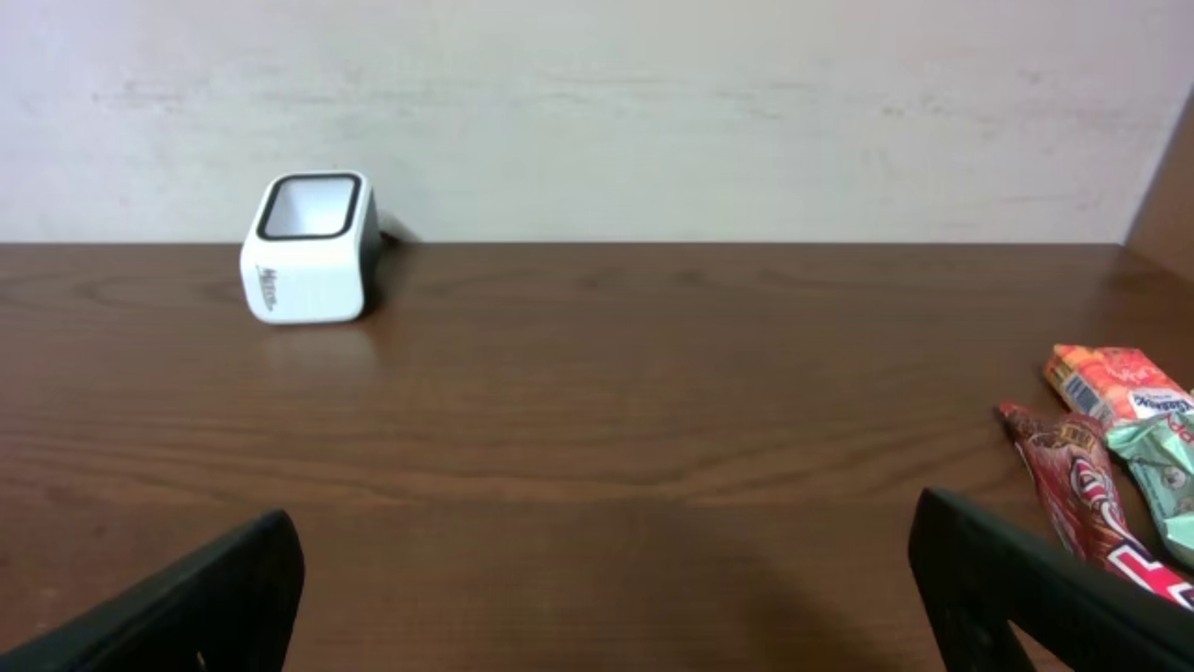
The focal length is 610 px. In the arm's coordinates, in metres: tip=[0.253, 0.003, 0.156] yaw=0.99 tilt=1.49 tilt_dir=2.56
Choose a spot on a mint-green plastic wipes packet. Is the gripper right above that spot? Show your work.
Mint-green plastic wipes packet: pixel (1150, 441)
Going straight down, the gripper lands: below the picture
Error right in the picture ~ 0.305 m
Error up in the picture ~ 0.195 m
Picture right, in the arm's axes = (cos(yaw), sin(yaw)) = (cos(0.99), sin(0.99)) = (0.549, 0.836)
Picture up, in the arm's axes = (-sin(yaw), cos(yaw)) = (-0.836, 0.549)
Move = error right * picture right + error up * picture up = 0.305 * (0.549, 0.836) + 0.195 * (-0.836, 0.549) = (0.004, 0.362) m
New position = tip + move = (0.253, 0.003) + (0.004, 0.362) = (0.257, 0.365) m
Distance to move = sqrt(0.004**2 + 0.362**2) = 0.362 m
Lined up (within 0.02 m)? 0.362 >= 0.02, so no
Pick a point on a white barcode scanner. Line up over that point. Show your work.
White barcode scanner: pixel (312, 243)
Going straight down, the gripper lands: below the picture
Error right in the picture ~ -0.214 m
Error up in the picture ~ 0.363 m
Picture right, in the arm's axes = (cos(yaw), sin(yaw)) = (cos(0.99), sin(0.99)) = (0.549, 0.836)
Picture up, in the arm's axes = (-sin(yaw), cos(yaw)) = (-0.836, 0.549)
Move = error right * picture right + error up * picture up = -0.214 * (0.549, 0.836) + 0.363 * (-0.836, 0.549) = (-0.421, 0.020) m
New position = tip + move = (0.253, 0.003) + (-0.421, 0.020) = (-0.168, 0.023) m
Distance to move = sqrt((-0.421)**2 + 0.020**2) = 0.421 m
Lined up to begin with (within 0.02 m)? 0.421 >= 0.02, so no
